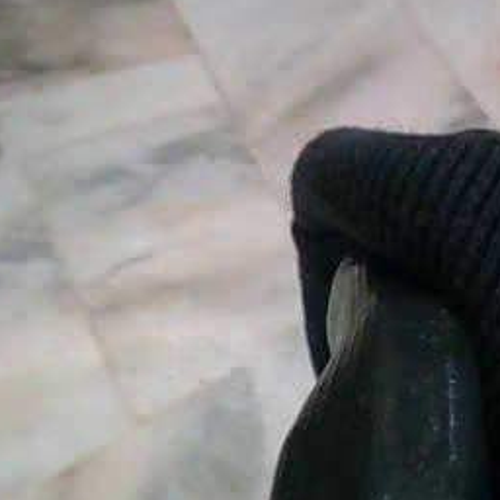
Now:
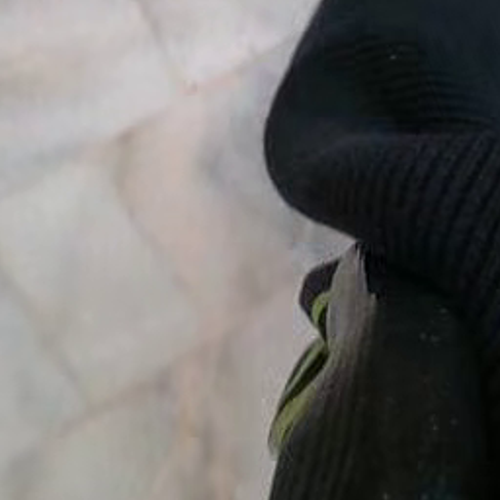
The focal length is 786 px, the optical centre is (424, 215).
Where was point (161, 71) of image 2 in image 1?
[109, 404]
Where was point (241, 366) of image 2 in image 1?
out of view
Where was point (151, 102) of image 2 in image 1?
[97, 436]
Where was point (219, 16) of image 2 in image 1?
[171, 349]
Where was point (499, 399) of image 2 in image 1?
on the gripper
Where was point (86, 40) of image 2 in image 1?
[39, 374]
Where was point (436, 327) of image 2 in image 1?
on the gripper
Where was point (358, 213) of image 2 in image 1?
on the gripper
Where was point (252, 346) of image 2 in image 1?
out of view
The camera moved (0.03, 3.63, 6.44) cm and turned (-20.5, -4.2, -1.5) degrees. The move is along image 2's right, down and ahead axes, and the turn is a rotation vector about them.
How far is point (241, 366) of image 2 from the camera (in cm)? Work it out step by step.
Same point in image 1: out of view, so can't triangulate
Depth by eye ≈ 79.4 cm
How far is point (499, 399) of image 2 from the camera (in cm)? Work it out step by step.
Same point in image 1: it moves with the camera, so can't triangulate
Depth by eye ≈ 6.2 cm
